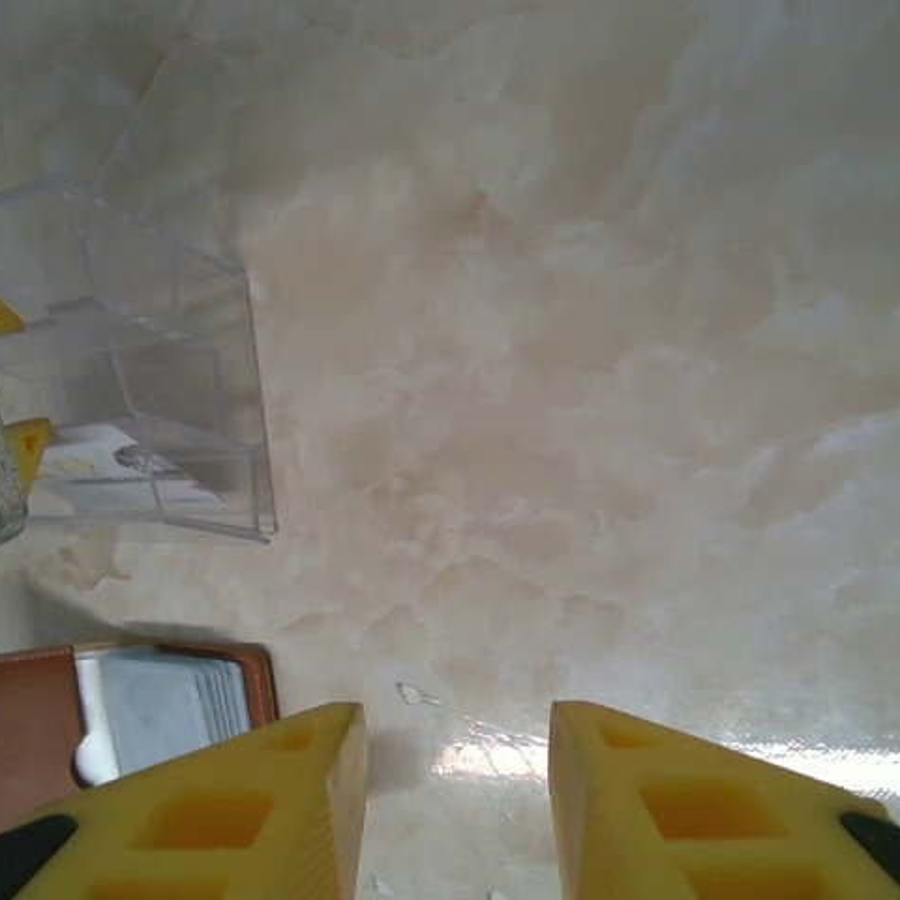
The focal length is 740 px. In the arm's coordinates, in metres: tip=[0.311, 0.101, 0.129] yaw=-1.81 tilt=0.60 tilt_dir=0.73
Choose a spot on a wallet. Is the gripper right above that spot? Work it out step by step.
Wallet: pixel (6, 707)
Where the gripper would land: (672, 540)
Offset right in the image ≈ -0.259 m
Offset up in the image ≈ -0.094 m
Image right, in the arm's axes = (cos(yaw), sin(yaw)) = (cos(-1.81), sin(-1.81)) = (-0.237, -0.972)
Image up, in the arm's axes = (-sin(yaw), cos(yaw)) = (0.972, -0.237)
Move = offset right × image right + offset up × image up = -0.259 × (-0.237, -0.972) + (-0.094) × (0.972, -0.237) = (-0.030, 0.274) m
Target = tip + move = (0.311, 0.101) + (-0.030, 0.274) = (0.281, 0.375) m
Distance to move = √((-0.030)² + 0.274²) = 0.276 m
Lined up (within 0.02 m)? 0.276 ≥ 0.02, so no
